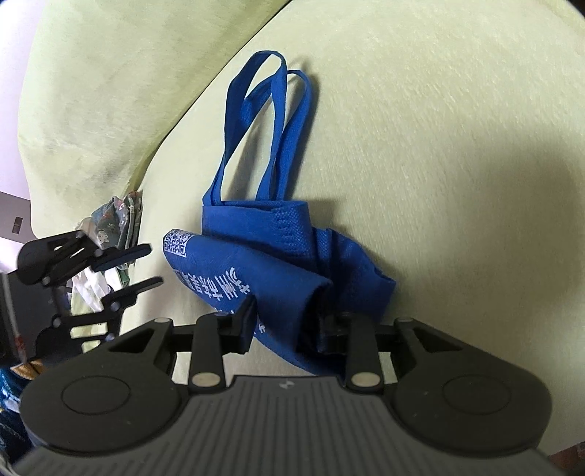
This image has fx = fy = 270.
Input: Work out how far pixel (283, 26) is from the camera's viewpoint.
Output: 33.3 centimeters
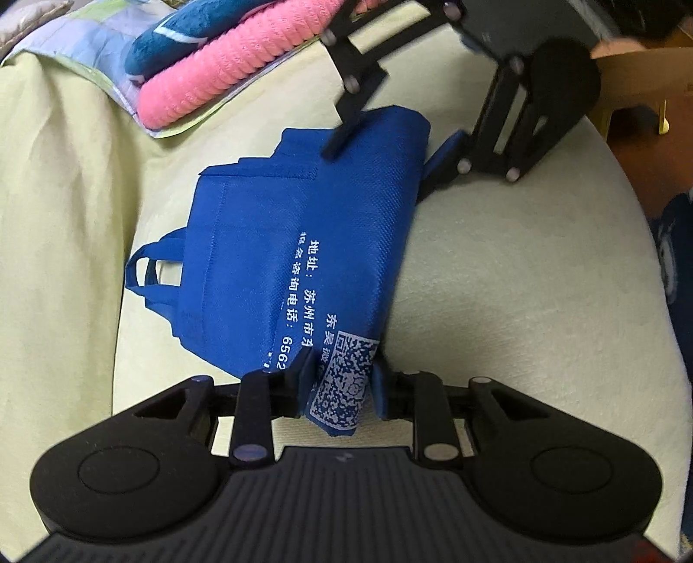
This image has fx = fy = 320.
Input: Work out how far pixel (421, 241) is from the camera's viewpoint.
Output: 18.8 centimeters
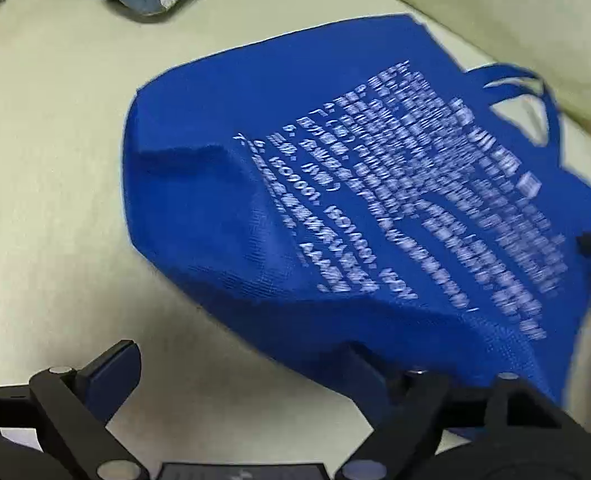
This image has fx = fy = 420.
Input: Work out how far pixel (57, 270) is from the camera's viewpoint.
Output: 19.7 centimeters
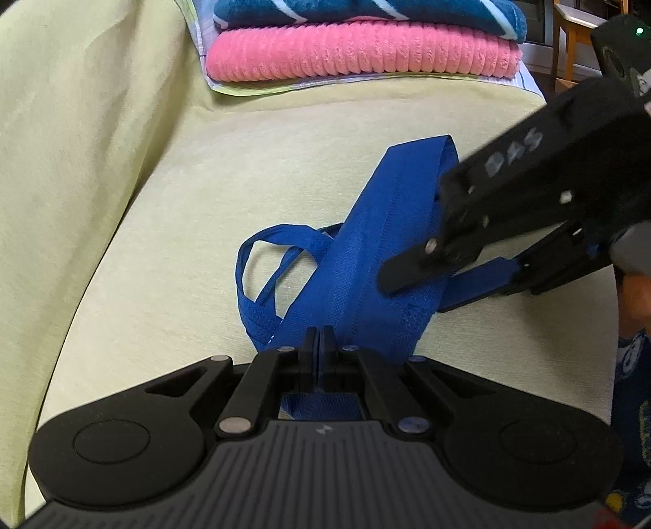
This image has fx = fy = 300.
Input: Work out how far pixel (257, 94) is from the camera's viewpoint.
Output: 51.9 centimeters
